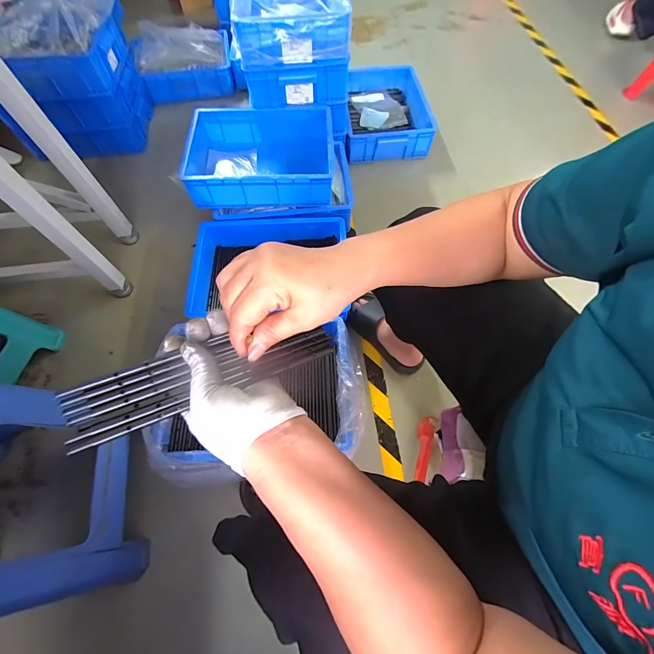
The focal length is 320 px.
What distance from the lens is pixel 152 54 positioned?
132.5 centimetres

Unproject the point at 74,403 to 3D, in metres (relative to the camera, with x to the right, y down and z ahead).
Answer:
(-0.202, 0.061, 0.257)

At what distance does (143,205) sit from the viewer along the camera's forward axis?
1.365m

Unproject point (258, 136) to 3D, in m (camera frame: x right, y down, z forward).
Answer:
(-0.222, -0.615, 1.034)

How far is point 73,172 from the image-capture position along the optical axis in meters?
0.806

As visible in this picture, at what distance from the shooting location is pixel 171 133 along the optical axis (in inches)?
51.92

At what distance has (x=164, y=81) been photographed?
1333mm

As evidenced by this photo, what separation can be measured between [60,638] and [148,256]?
88.5cm

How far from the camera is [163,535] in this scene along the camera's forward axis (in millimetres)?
857

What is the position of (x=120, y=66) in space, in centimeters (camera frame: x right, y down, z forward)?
(-74.2, -93.5, 115.0)

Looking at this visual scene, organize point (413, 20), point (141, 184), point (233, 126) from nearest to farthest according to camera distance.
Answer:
1. point (233, 126)
2. point (141, 184)
3. point (413, 20)

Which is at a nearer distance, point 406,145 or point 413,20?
point 406,145

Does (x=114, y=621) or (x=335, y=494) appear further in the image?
(x=114, y=621)

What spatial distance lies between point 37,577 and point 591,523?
648 millimetres

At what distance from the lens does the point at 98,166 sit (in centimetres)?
122.5

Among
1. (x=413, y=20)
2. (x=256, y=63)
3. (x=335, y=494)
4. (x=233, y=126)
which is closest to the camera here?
(x=335, y=494)

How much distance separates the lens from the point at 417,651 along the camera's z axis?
19.8 centimetres

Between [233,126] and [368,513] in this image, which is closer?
[368,513]

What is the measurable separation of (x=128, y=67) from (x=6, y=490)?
1.403 meters

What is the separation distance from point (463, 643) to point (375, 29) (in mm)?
2512

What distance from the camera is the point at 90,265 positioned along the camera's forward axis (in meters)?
0.793

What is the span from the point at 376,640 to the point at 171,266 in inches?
40.09

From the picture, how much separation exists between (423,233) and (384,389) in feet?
1.828
